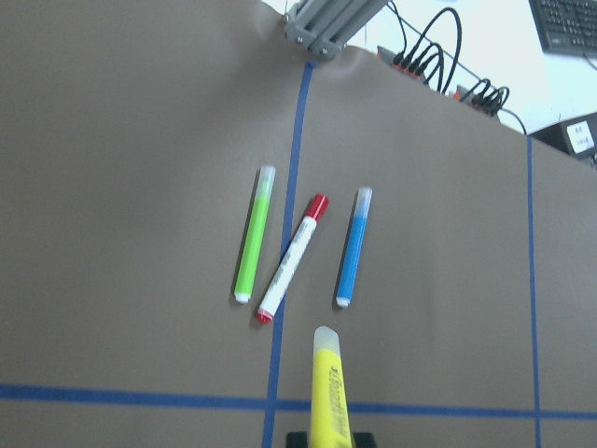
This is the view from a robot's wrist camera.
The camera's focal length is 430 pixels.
| the surface at [307, 74] → the surface at [259, 81] length | 63 millimetres |
| nearest pick (the surface at [548, 90], the surface at [307, 74]) | The surface at [307, 74] |
| nearer item, the surface at [247, 415] vs the surface at [448, 379] | The surface at [247, 415] |
